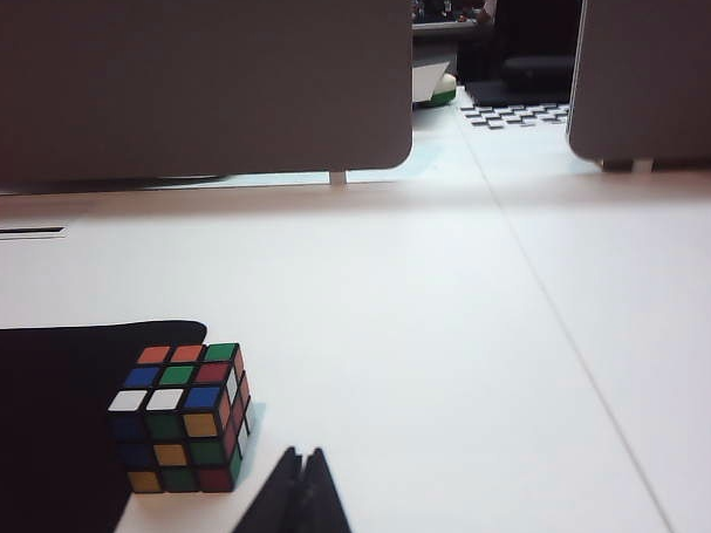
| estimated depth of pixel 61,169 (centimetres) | 73.4 |
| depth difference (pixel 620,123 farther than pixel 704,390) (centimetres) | 34.2 |
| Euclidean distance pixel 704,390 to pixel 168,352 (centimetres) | 33.7 |
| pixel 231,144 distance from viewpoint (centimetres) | 70.6 |
